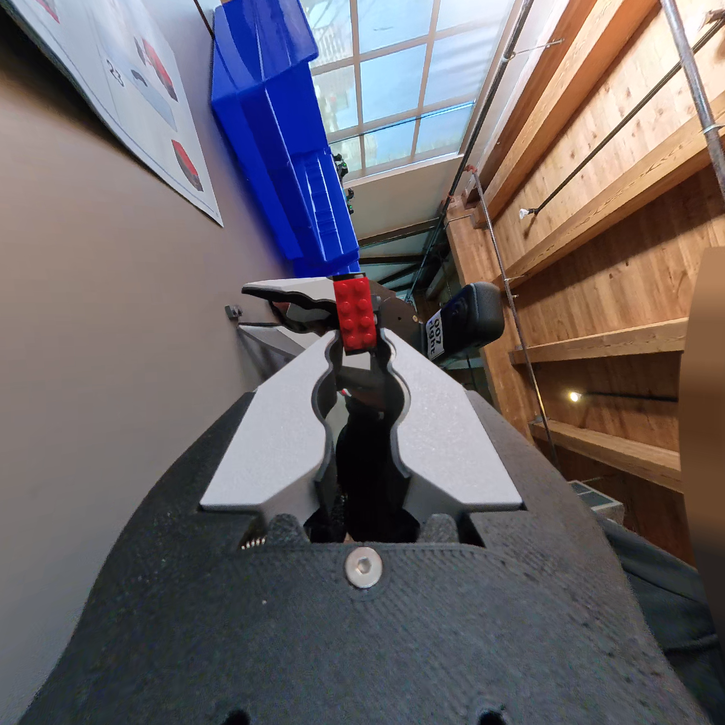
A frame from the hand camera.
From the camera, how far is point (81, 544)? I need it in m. ~0.08 m
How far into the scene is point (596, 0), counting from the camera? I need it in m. ~2.45 m
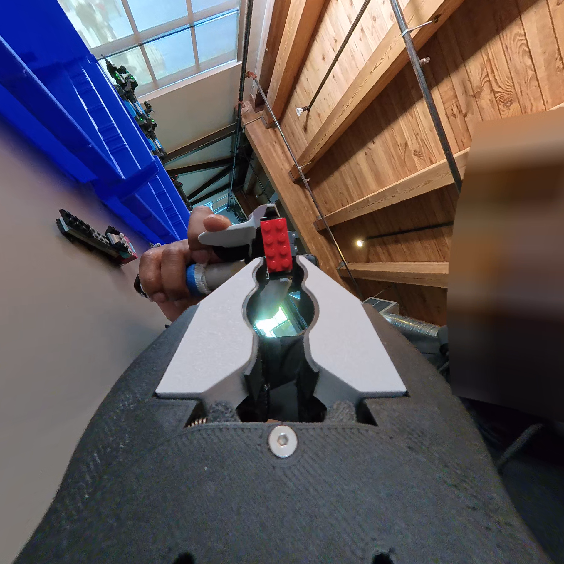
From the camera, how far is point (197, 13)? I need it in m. ~2.90 m
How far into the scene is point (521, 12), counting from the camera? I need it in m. ~1.58 m
